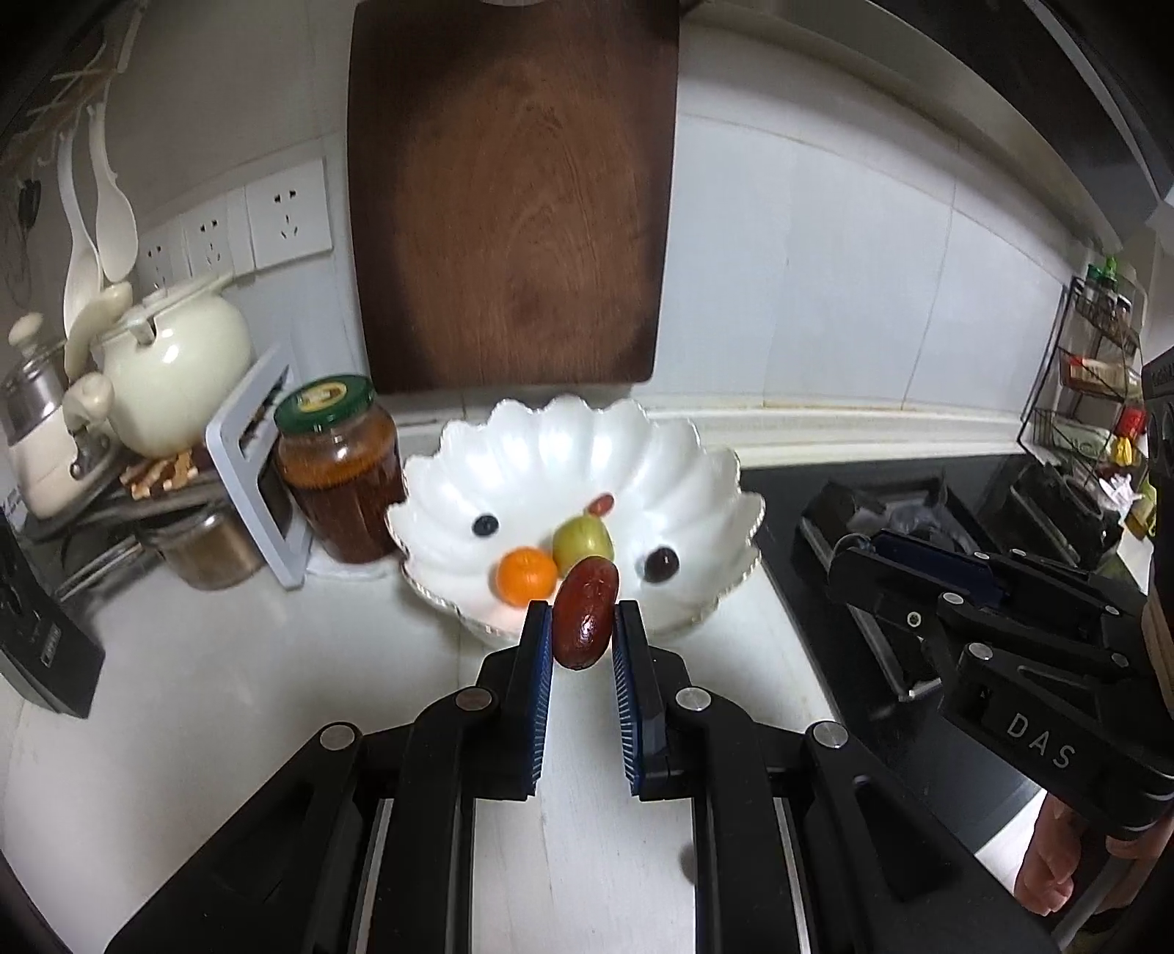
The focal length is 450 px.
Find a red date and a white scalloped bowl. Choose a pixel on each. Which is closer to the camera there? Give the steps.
Red date: pixel (585, 604), depth ≈ 11.6 cm
White scalloped bowl: pixel (532, 468), depth ≈ 43.6 cm
Comparison: 11.6 < 43.6
Closer: red date
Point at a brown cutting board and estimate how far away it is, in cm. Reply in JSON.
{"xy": [511, 137], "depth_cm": 26.6}
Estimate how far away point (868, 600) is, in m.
0.123
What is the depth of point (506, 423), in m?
0.429
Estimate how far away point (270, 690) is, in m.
0.257
